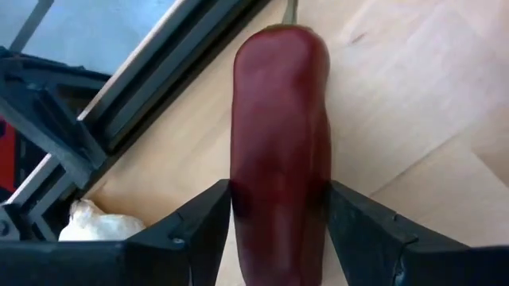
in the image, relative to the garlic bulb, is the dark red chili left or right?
Right.
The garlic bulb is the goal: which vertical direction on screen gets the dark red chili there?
Down.
